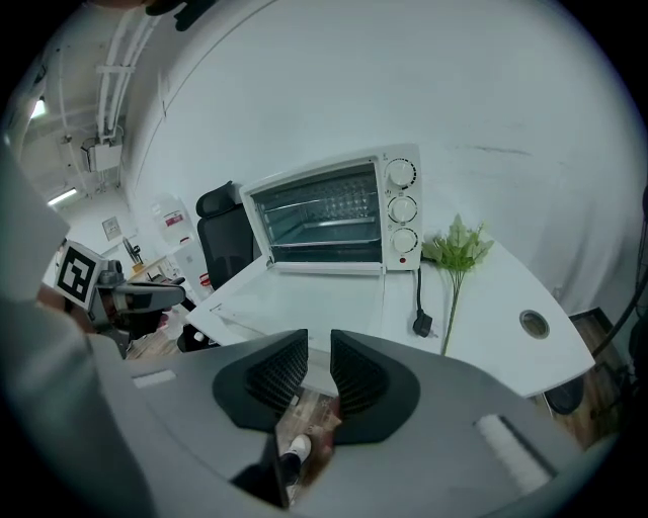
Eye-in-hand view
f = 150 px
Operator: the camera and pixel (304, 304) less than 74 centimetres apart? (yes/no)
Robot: yes
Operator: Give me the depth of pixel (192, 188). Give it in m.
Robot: 0.932 metres
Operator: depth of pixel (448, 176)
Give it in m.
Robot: 0.429 metres
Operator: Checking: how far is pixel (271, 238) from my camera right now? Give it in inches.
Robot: 17.7 inches
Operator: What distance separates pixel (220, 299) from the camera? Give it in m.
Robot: 0.404 metres
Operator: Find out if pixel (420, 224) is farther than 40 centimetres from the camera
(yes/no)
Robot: no
